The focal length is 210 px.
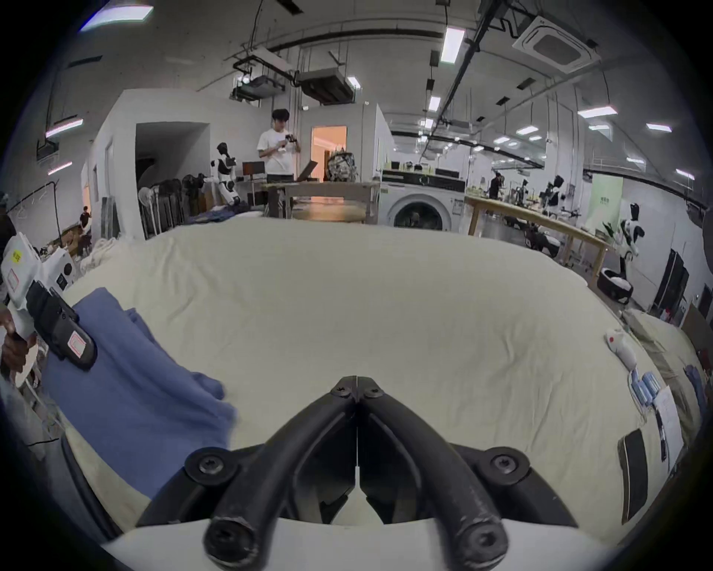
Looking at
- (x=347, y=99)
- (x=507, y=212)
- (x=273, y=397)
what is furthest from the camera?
(x=347, y=99)

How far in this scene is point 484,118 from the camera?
17.213 feet

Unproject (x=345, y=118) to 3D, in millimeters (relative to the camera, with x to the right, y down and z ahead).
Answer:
(-318, -4907, 4947)

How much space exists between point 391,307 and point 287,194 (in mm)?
1687

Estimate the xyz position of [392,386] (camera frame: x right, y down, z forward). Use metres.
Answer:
(0.044, 0.124, 0.238)

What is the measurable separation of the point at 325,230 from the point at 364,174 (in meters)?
5.756

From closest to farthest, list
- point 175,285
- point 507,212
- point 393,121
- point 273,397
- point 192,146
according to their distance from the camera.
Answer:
point 273,397, point 175,285, point 507,212, point 192,146, point 393,121

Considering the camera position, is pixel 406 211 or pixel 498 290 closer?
pixel 498 290

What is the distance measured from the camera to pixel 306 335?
309 millimetres

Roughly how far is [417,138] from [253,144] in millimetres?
5854

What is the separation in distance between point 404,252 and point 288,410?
547 millimetres

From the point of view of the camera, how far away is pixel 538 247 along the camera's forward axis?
2.906 m

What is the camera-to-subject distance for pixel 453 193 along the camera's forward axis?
1.236 m

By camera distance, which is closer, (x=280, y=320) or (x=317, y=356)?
(x=317, y=356)

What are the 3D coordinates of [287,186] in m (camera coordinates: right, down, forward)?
(-0.543, -0.789, 1.504)

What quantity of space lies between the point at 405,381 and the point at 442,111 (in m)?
8.543

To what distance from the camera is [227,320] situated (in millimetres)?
321

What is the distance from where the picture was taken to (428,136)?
21.152 ft

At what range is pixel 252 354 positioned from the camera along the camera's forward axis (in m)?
0.265

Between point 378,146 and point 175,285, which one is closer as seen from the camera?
point 175,285

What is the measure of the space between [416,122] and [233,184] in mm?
6975

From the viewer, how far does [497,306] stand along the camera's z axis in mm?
391

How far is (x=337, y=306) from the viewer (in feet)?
1.236
